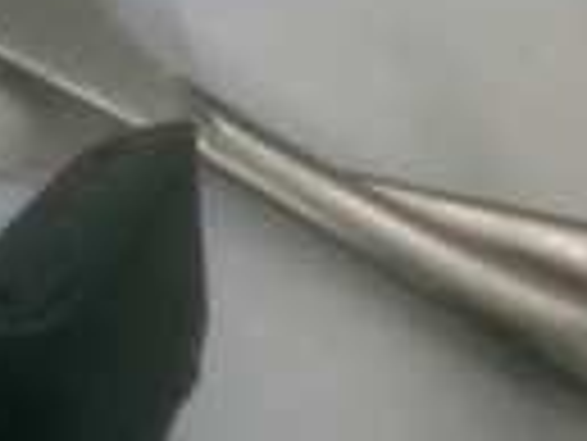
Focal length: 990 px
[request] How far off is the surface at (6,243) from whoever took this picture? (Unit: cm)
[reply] 8.1 cm
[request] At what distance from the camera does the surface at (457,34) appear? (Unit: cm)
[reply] 17.6 cm
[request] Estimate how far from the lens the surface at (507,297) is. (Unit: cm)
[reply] 16.2 cm
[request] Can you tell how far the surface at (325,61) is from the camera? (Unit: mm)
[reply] 178 mm
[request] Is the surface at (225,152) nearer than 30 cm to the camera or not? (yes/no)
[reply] Yes
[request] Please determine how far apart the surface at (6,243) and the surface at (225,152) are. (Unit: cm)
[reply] 9.6 cm
